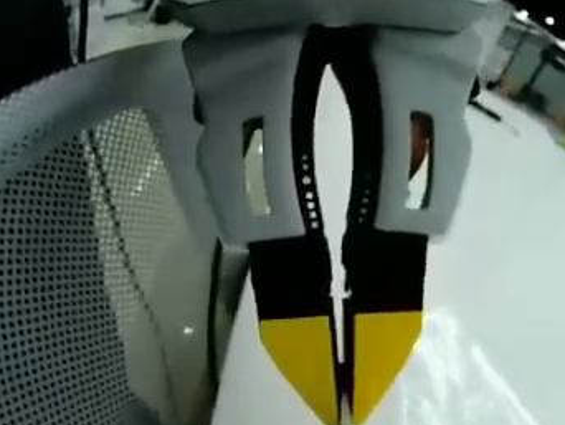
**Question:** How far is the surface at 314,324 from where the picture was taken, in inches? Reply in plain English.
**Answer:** By my estimate, the surface at 314,324 is 4.0 in from the camera.

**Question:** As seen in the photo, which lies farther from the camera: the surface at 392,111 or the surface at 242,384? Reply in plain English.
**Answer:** Between the surface at 392,111 and the surface at 242,384, the greater distance from the camera belongs to the surface at 242,384.

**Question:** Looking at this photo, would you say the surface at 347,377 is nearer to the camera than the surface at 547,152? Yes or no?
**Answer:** yes

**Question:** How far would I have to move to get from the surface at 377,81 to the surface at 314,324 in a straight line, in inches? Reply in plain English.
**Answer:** The actual distance between the surface at 377,81 and the surface at 314,324 is close to 2.9 in.

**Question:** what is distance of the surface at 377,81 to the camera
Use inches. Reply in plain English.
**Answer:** From the viewpoint of this photo, the surface at 377,81 is 3.6 in away.

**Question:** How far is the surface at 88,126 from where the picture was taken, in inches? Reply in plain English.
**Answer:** The depth of the surface at 88,126 is 6.0 in.

